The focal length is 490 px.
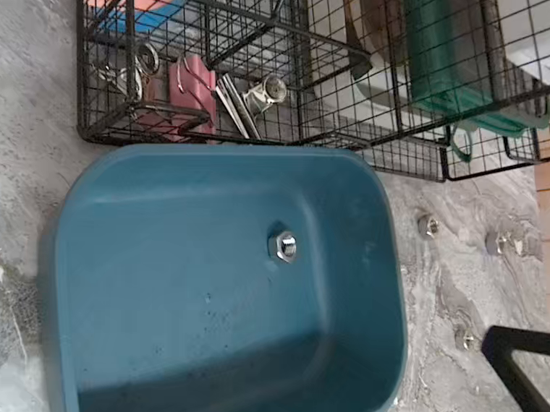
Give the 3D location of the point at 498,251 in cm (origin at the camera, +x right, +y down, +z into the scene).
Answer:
(24.5, 4.8, 60.2)

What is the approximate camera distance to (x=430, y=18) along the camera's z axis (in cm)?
31.8

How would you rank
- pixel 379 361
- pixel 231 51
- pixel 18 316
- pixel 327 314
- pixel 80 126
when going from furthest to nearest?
pixel 327 314, pixel 379 361, pixel 231 51, pixel 80 126, pixel 18 316

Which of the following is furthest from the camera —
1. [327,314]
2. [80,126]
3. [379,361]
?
[327,314]

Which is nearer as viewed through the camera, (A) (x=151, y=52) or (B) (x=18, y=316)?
(B) (x=18, y=316)

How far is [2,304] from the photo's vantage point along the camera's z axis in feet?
0.752

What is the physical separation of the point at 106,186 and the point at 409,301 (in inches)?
12.35

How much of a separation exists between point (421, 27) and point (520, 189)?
1.350 feet

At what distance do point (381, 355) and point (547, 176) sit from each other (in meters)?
0.508

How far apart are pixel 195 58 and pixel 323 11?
0.129 metres

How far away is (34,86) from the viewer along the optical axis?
0.825ft

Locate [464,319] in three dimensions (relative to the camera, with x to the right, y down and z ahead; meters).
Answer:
(0.187, 0.108, 0.538)

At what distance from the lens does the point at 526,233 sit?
66.2 cm

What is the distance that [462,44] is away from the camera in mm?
305

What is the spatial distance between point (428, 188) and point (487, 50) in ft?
0.779

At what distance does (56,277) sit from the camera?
0.624 ft

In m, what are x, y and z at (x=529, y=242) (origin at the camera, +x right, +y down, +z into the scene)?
(0.306, 0.042, 0.663)

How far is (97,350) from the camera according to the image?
0.846 feet

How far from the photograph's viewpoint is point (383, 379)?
13.49 inches

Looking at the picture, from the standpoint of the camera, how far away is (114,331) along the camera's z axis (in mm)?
267

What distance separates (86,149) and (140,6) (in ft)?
0.267

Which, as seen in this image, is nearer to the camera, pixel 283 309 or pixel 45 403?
pixel 45 403

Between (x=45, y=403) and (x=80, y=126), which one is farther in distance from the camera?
(x=80, y=126)
